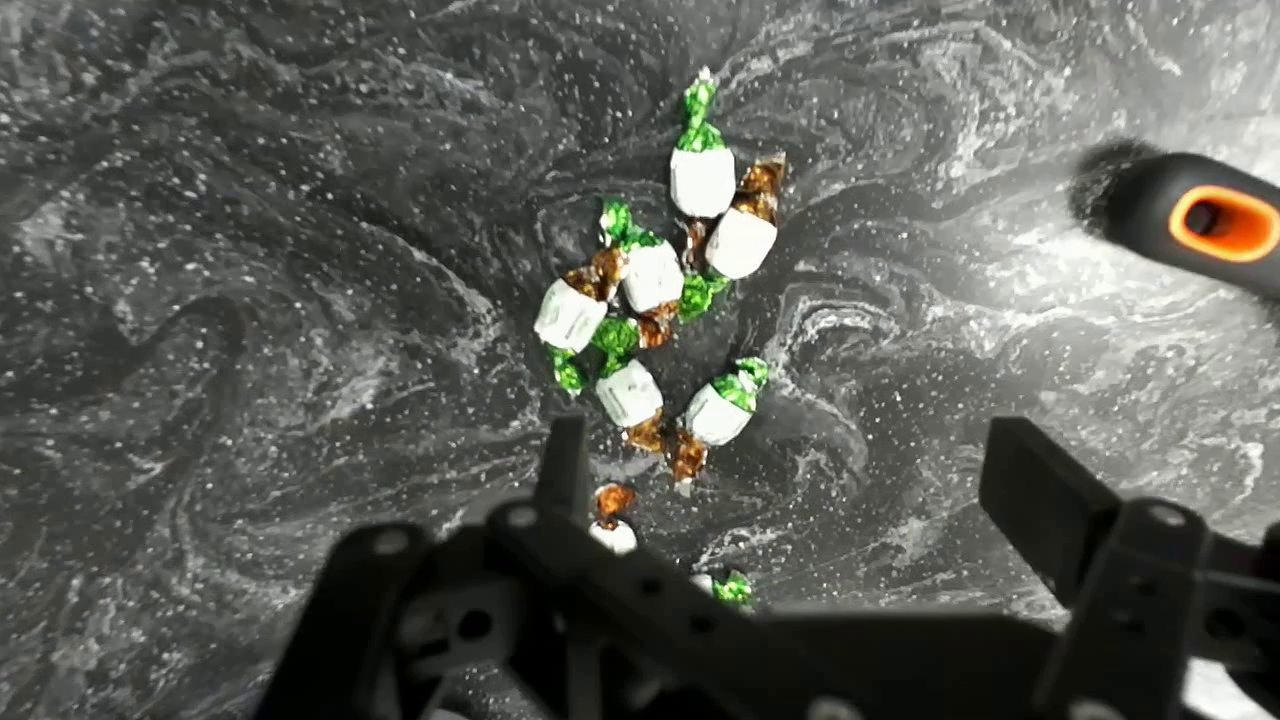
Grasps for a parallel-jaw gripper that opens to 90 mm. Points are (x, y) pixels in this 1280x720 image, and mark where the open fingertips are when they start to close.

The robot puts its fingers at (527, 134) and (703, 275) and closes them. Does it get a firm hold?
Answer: No

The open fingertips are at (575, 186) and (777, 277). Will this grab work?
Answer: Yes

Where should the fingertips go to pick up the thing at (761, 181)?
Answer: [[574, 211], [726, 311]]

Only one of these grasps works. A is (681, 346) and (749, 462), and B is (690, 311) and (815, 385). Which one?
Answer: A

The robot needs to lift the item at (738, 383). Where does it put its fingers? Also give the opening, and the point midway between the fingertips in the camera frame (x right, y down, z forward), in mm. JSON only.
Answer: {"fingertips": [[664, 385], [752, 433]], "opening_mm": 42, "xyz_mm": [24, 18, 282]}

